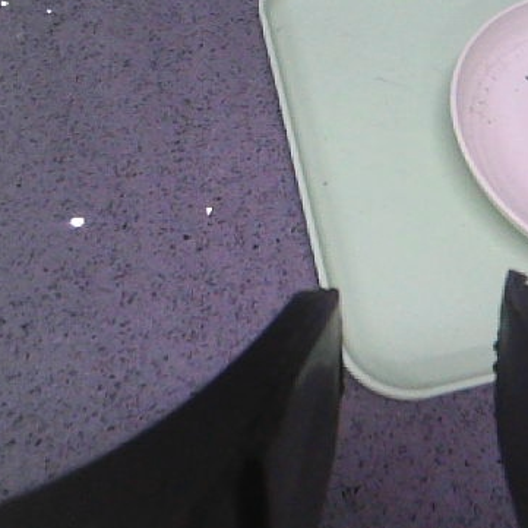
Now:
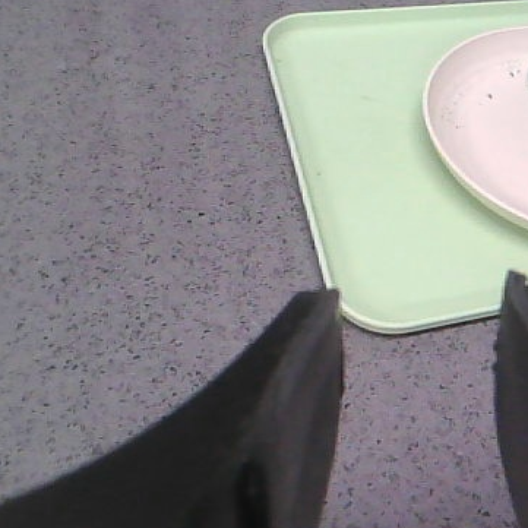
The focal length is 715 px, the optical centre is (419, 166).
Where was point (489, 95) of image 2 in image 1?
[526, 78]
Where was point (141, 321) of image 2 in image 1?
[114, 382]
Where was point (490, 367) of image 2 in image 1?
hidden
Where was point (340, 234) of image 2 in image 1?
[349, 264]
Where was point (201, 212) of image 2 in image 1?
[186, 235]
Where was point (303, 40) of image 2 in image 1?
out of view
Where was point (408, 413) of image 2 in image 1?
[428, 498]
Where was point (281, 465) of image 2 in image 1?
on the gripper
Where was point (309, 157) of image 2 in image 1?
[313, 159]
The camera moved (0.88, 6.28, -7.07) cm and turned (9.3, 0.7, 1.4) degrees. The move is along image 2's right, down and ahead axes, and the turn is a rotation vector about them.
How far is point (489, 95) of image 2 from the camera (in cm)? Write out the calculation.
Match in image 1: (526, 78)
Lens distortion: small
Corrected for the turn = (526, 78) rotated by (-9.3, -0.7, -1.4) degrees = (516, 192)
Disparity in y = 192 − 95 = 97 px
Pixels from centre = 192 − 166 = 26 px
Depth = (focal length × move down − pixels from centre × move ahead) / disparity = (715 × 6.28 − 26 × (-7.07)) / 97 = (4490.2 − (-183.82)) / 97 = 4674.02 / 97 = 48.2 cm
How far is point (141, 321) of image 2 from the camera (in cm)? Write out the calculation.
Match in image 1: (114, 382)
Lens distortion: small
Corrected for the turn = (114, 382) rotated by (-9.3, -0.7, -1.4) degrees = (90, 526)
Disparity in y = 526 − 321 = 205 px
Pixels from centre = 526 − 166 = 360 px
Depth = (focal length × move down − pixels from centre × move ahead) / disparity = (715 × 6.28 − 360 × (-7.07)) / 205 = (4490.2 − (-2545.2)) / 205 = 7035.4 / 205 = 34.3 cm
